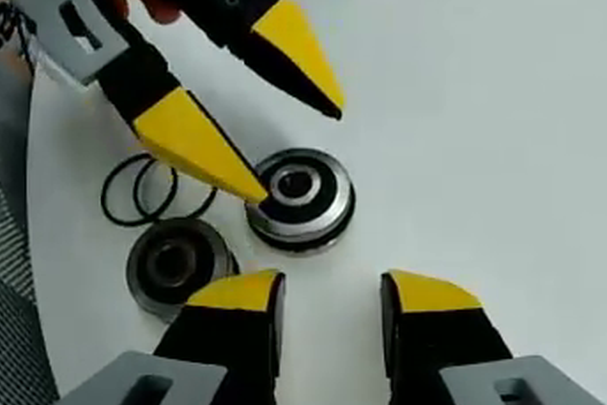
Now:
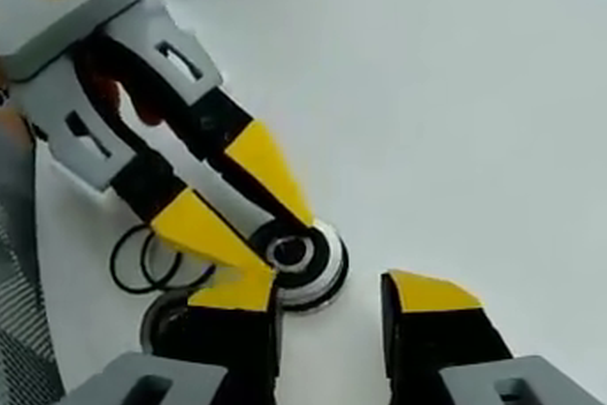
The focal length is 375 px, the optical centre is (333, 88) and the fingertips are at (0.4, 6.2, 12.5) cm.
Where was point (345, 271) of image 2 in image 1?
[352, 212]
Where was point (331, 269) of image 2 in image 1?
[337, 207]
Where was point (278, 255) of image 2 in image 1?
[283, 187]
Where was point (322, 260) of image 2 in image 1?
[329, 197]
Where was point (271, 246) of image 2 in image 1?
[276, 177]
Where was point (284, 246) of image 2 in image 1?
[289, 178]
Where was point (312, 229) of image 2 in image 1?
[322, 161]
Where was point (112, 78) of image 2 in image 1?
out of view
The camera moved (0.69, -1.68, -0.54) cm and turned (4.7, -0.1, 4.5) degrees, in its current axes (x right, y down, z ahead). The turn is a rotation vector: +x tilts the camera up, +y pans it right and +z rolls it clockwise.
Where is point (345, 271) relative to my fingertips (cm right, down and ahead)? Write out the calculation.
Same point in image 1: (352, 212)
Lens distortion: too large to triangulate
Estimated depth ≈ 14.2 cm
Right of the camera ≈ 0.5 cm
Down from the camera ≈ 7.5 cm
From the fingertips = (right, down, depth) - fingertips = (0.5, 7.5, 14.2) - (0.4, 6.2, 12.5) = (0.1, 1.3, 1.7) cm
Between the fingers? no
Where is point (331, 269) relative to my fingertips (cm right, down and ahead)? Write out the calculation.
Same point in image 1: (337, 207)
Lens distortion: too large to triangulate
Estimated depth ≈ 13.5 cm
Right of the camera ≈ -0.1 cm
Down from the camera ≈ 7.1 cm
From the fingertips = (right, down, depth) - fingertips = (-0.1, 7.1, 13.5) - (0.4, 6.2, 12.5) = (-0.5, 0.9, 1.0) cm
Between the fingers? maybe
